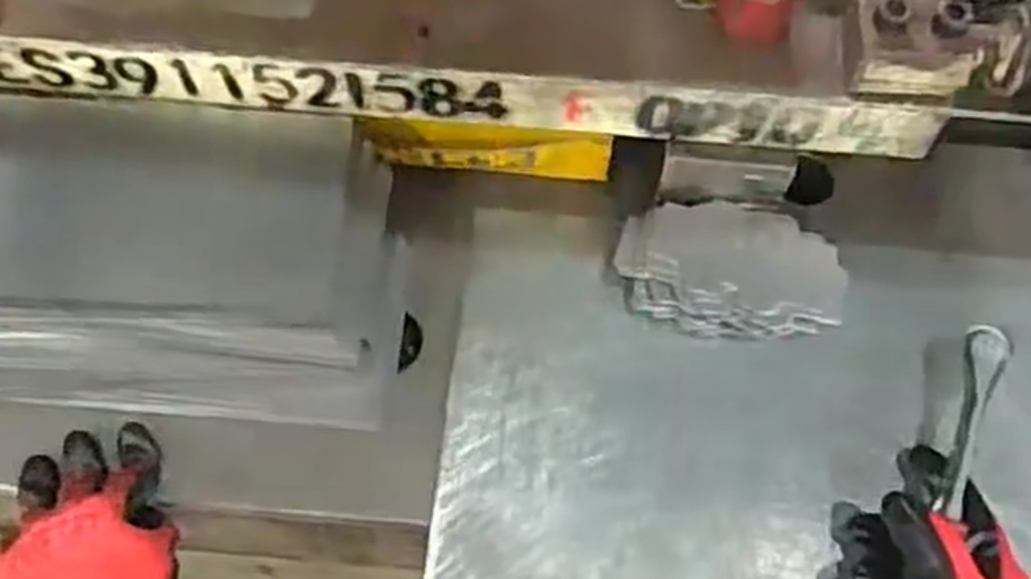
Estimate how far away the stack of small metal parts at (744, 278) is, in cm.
64.7
